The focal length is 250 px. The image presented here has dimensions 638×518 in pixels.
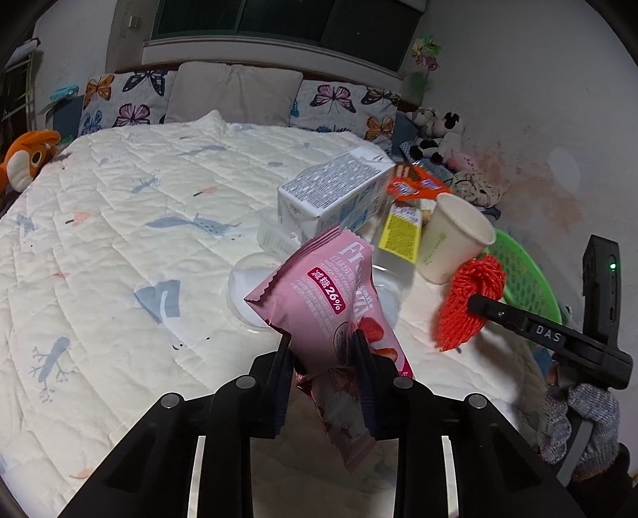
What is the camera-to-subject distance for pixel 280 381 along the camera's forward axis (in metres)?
0.08

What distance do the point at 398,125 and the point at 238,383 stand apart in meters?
1.52

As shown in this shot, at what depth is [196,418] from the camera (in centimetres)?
6.1

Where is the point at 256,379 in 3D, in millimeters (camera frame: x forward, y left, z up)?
(78, 22, -41)

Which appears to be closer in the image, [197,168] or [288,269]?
[288,269]

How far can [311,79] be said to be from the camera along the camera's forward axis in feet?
3.27

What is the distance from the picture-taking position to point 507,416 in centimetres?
16.0

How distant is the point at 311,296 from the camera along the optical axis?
0.11 m

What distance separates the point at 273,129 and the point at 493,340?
563mm

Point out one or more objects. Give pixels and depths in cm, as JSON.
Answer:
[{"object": "pink snack wrapper", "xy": [322, 297], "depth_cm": 11.1}, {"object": "bed quilt", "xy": [117, 240], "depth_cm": 19.7}]

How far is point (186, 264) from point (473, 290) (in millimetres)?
273

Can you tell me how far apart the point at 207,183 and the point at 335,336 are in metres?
0.27

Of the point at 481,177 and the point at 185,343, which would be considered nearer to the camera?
the point at 185,343

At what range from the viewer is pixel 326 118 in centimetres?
105.1

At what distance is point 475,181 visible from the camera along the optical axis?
98.4 centimetres

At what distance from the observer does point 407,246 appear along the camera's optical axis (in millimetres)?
210

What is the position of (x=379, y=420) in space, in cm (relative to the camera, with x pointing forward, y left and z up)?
(6.2, -1.8, -4.8)
